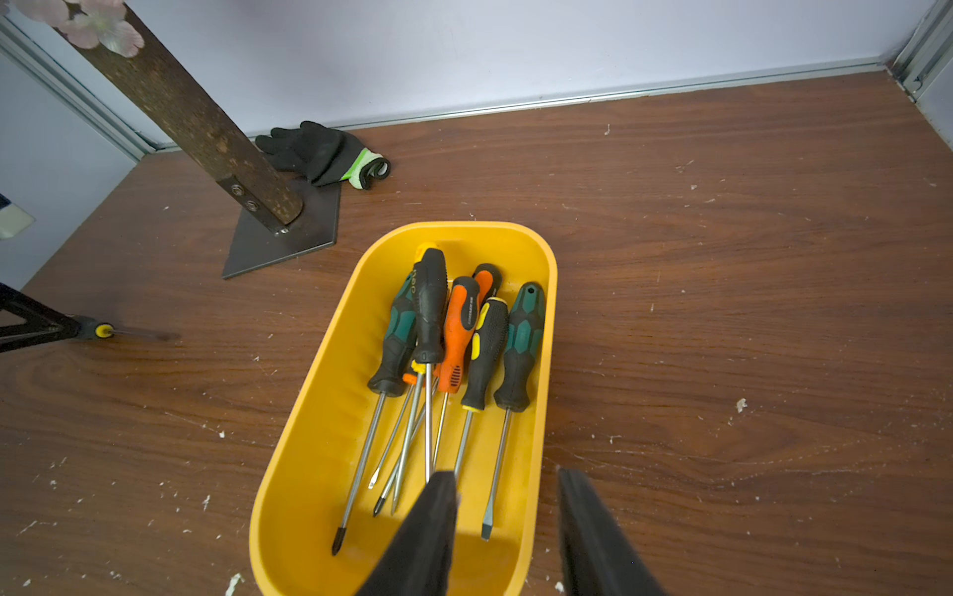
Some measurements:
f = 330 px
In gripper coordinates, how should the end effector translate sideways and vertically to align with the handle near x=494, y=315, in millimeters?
right: 1 mm / down: 42 mm
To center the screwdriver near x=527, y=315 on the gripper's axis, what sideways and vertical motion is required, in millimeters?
right: 28 mm / down: 43 mm
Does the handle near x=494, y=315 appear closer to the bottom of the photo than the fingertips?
no
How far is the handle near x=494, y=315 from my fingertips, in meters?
0.177 m
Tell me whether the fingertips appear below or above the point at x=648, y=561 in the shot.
above
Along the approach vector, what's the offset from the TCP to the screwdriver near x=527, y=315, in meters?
0.175 m
